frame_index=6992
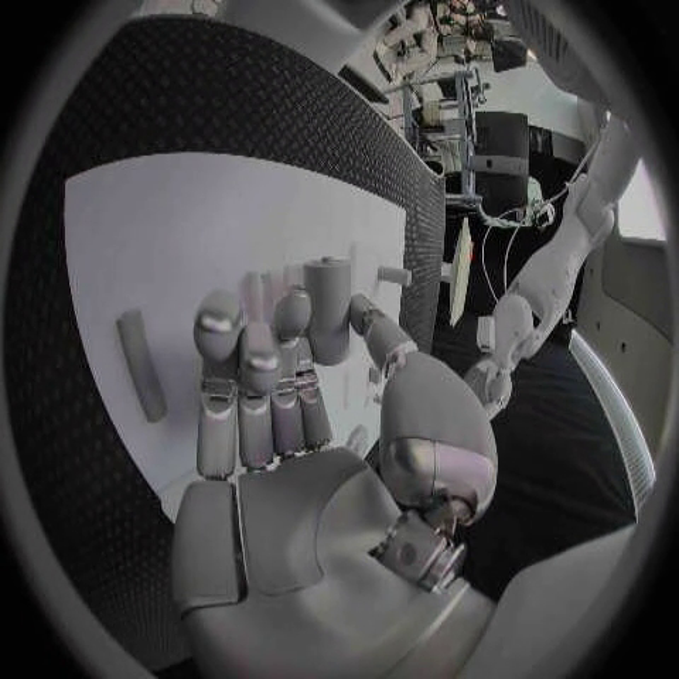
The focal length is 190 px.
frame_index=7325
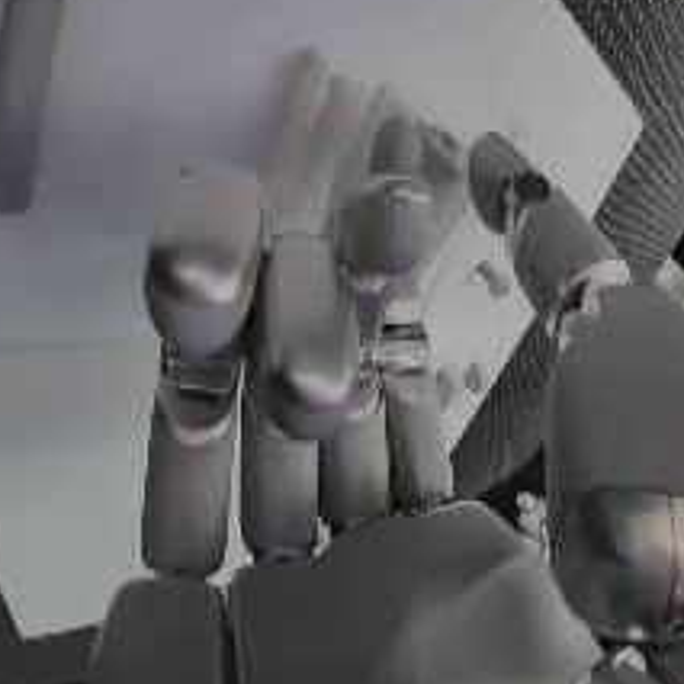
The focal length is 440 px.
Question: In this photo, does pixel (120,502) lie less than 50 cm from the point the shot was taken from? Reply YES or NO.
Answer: YES.

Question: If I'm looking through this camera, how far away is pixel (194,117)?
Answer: 12.1 cm.

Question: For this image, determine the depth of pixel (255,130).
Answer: 13.3 cm.

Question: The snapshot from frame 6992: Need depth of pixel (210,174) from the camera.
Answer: 8.3 cm.

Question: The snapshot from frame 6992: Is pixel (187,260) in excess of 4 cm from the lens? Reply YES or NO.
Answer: YES.

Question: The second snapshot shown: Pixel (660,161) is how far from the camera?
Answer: 31.6 cm.

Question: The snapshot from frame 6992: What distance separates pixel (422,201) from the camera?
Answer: 34.6 cm.

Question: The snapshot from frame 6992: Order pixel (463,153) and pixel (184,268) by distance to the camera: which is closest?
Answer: Pixel (184,268).

